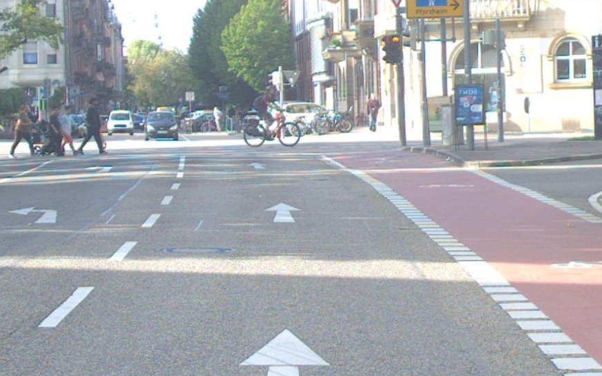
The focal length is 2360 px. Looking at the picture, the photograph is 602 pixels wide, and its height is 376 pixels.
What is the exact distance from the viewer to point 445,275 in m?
19.7

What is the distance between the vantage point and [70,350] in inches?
553

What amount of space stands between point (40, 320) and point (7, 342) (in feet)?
4.81

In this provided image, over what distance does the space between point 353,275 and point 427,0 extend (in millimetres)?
40327

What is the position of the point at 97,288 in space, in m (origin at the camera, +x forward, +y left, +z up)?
(18.28, 1.57, -0.77)

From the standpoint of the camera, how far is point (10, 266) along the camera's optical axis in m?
20.7

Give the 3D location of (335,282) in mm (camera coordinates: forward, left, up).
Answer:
(18963, -273, -755)

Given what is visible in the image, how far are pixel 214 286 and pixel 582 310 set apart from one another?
130 inches

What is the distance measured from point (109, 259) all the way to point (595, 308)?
6.18 meters

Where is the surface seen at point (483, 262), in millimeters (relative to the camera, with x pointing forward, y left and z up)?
(21317, -1646, -670)

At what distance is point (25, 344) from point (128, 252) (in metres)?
8.21

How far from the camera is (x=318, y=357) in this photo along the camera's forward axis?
13.8 meters

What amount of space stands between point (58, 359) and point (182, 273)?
6418 mm

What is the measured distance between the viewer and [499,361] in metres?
13.5

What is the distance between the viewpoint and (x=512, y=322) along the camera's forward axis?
15.7 m

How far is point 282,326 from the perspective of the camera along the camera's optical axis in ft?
51.1

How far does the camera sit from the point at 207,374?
1291 centimetres

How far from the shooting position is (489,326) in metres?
15.6
